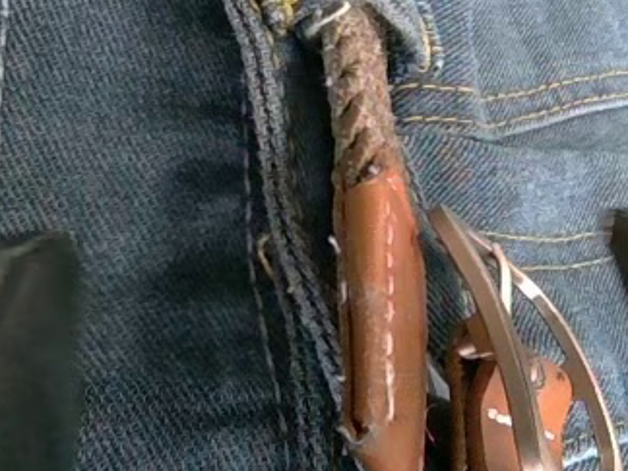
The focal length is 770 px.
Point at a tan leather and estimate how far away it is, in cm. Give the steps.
Position in the image: (378, 249)
Edge pixels: (344, 346), (424, 343)
Size in the image = √((424 - 344)² + (346 - 343)²) = 80 px
Actual size ≈ 1.0 cm
Distance from the camera = focal length · actual size / size in the image = 770 · 1.0 / 80 = 9.6 cm
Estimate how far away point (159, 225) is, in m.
0.11
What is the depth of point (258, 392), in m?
0.10
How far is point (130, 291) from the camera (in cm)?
10.2
